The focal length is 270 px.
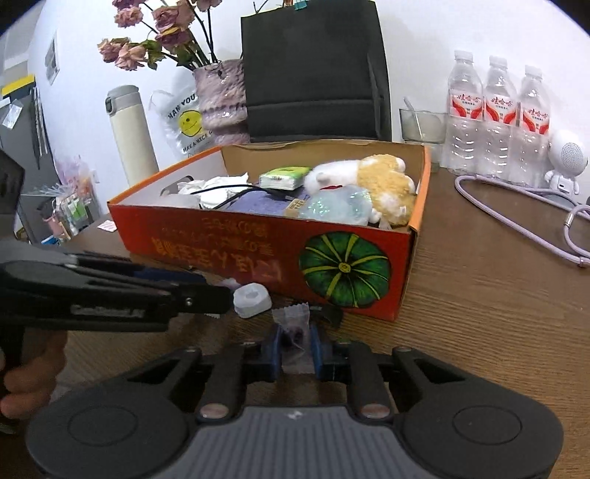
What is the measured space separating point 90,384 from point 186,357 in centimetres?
15.1

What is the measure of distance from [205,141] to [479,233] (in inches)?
25.31

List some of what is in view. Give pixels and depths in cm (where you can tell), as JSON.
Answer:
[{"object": "orange cardboard box", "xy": [258, 243], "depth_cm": 18.2}, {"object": "white roll", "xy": [253, 299], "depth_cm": 19.4}, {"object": "black bag", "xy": [313, 74], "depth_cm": 36.6}, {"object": "cream flask", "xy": [131, 136], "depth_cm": 36.1}, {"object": "white speaker", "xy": [566, 155]}, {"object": "clear packet", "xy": [293, 326]}]

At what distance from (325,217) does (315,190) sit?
0.367ft

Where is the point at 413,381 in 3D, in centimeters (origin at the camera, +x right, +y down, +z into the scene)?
(3.3, 3.2, 6.7)

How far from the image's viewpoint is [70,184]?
1336mm

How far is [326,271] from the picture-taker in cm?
17.0

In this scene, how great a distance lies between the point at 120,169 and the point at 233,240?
1.26m

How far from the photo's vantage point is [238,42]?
0.47 meters

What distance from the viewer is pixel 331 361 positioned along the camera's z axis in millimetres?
92

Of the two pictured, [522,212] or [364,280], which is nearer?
[364,280]

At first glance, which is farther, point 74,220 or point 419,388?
point 74,220

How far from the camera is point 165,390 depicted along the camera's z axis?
0.06 meters

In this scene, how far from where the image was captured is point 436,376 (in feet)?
0.24

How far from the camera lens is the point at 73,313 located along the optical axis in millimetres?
86

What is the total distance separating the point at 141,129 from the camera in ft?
1.21

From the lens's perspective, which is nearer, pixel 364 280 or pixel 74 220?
pixel 364 280

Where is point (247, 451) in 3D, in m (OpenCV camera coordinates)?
(-0.009, 0.036, 0.043)
